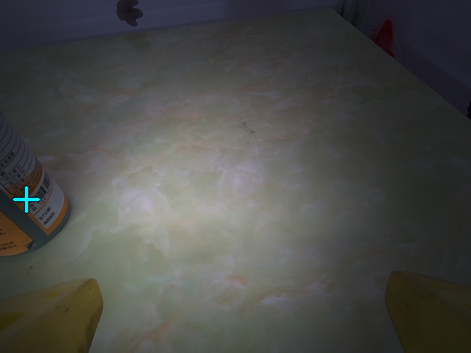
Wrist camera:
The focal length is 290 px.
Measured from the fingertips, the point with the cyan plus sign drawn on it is 13 cm away.
